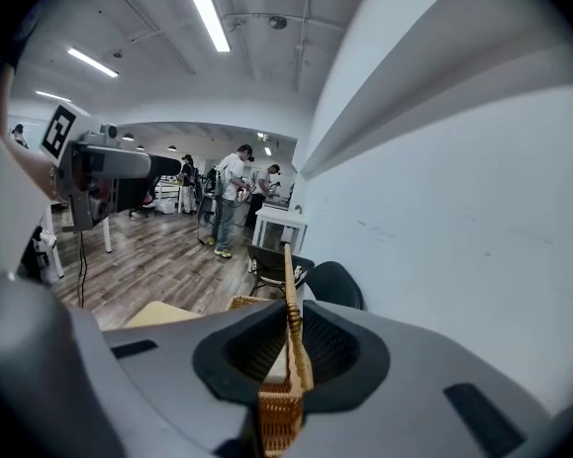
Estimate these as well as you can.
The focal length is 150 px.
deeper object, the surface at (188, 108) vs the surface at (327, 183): The surface at (188, 108)
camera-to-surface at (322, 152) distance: 4.2 feet
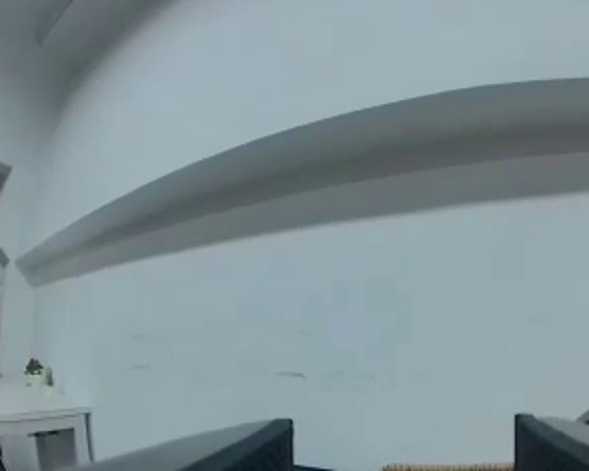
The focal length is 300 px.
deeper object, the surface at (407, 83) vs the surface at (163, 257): The surface at (163, 257)
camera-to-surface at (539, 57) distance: 1.3 feet
